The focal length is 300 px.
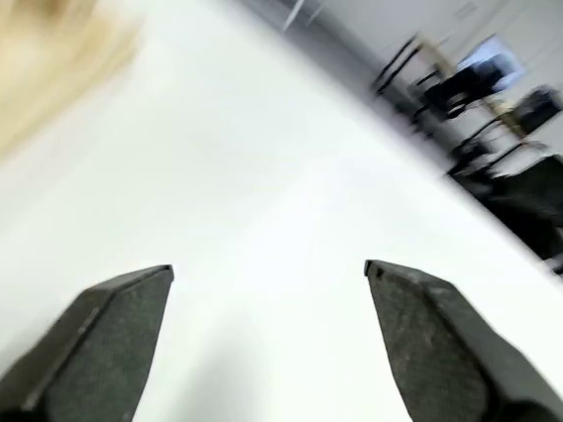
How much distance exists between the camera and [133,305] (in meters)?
0.07

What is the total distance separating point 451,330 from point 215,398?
0.317 feet

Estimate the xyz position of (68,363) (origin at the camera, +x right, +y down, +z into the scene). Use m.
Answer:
(-0.038, 0.027, 0.051)

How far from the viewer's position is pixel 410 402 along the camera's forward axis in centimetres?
6.9

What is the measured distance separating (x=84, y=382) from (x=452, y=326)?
72 mm

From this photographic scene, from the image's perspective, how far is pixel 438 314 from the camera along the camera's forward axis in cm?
6.1

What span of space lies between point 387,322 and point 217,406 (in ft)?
0.25

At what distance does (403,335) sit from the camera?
0.07 meters

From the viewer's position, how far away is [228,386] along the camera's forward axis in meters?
0.12

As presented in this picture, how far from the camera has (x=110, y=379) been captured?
63 mm

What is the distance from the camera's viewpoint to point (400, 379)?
0.07 m

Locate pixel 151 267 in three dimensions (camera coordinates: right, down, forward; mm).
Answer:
(-39, 17, 89)

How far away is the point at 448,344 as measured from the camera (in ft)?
0.19

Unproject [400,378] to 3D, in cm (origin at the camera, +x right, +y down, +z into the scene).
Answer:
(3.1, 4.4, 7.5)

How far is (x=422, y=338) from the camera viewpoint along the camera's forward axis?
0.215 feet
